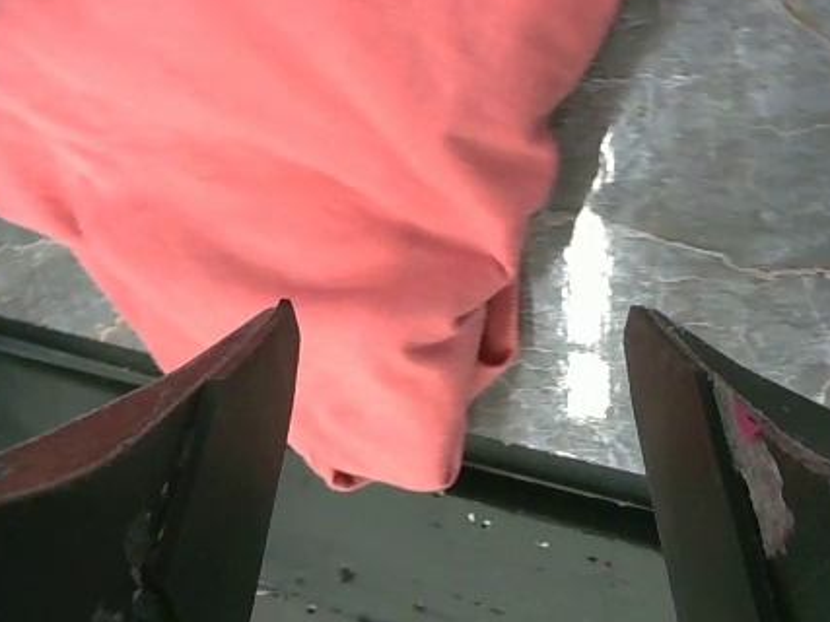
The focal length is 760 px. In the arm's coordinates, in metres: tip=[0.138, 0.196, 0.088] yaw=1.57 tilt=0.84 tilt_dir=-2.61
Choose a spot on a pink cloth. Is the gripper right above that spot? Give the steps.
Pink cloth: pixel (273, 76)
Where the gripper would land: (598, 253)
Gap right in the image: about -0.080 m
Gap up in the image: about 0.050 m
Image right, in the arm's axes = (cos(yaw), sin(yaw)) = (cos(1.57), sin(1.57)) = (0.001, 1.000)
Image up, in the arm's axes = (-sin(yaw), cos(yaw)) = (-1.000, 0.001)
Move = gap right * image right + gap up * image up = -0.080 * (0.001, 1.000) + 0.050 * (-1.000, 0.001) = (-0.050, -0.080) m
New position = tip + move = (0.138, 0.196) + (-0.050, -0.080) = (0.088, 0.116) m
Distance to move = sqrt((-0.050)^2 + (-0.080)^2) = 0.094 m
Lined up (within 0.02 m)? 0.094 >= 0.02, so no
